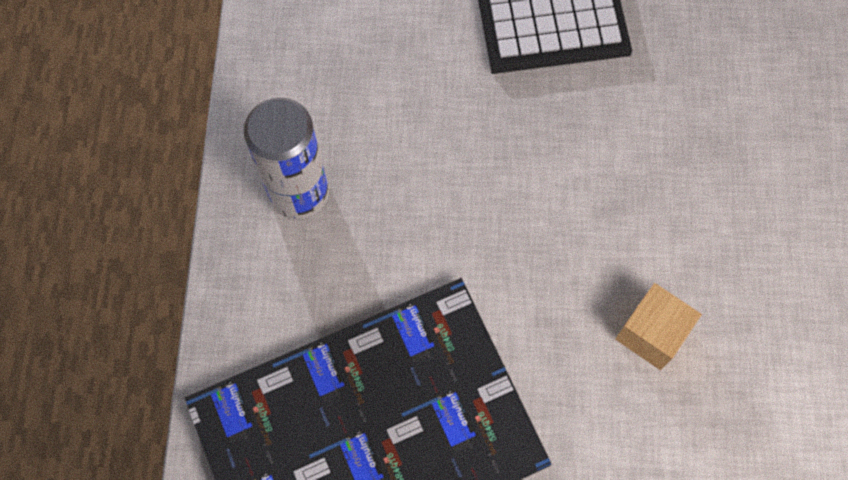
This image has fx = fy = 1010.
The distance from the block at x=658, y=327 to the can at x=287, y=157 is 320 millimetres.
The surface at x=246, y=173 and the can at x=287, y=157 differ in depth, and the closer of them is the can at x=287, y=157.
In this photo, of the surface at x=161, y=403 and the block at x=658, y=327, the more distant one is the surface at x=161, y=403.
